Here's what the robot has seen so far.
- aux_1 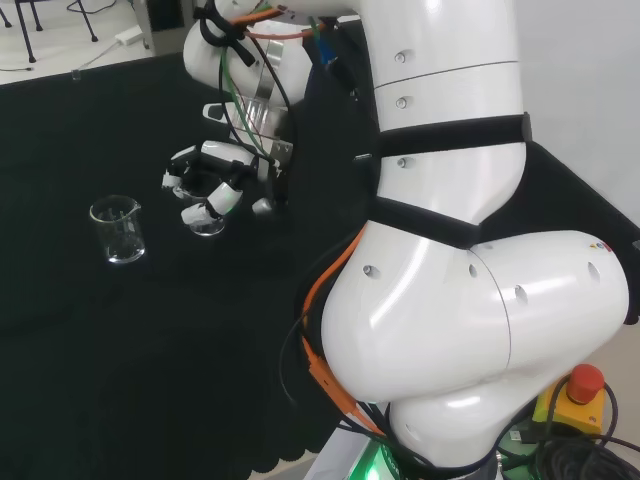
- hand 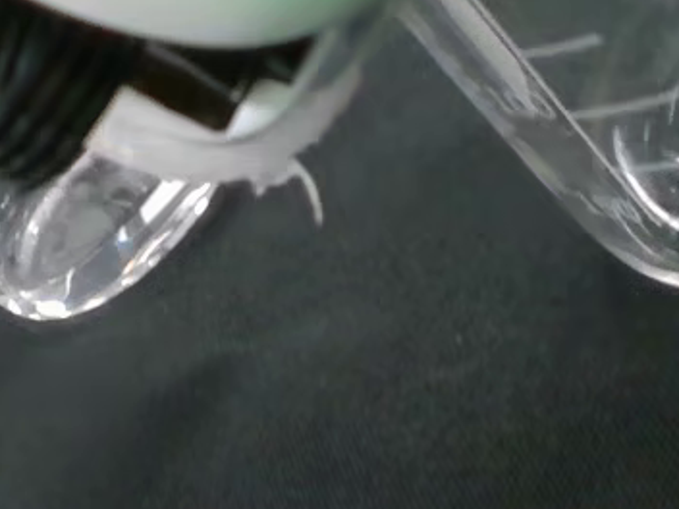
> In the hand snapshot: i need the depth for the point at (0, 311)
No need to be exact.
25 cm.
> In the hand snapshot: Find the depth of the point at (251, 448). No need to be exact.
17 cm.
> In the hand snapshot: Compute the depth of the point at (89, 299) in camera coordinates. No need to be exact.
22 cm.
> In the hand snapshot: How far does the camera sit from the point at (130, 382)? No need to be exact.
20 cm.
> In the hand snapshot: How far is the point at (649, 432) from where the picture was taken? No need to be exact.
13 cm.
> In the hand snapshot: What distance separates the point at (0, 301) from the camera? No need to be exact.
23 cm.
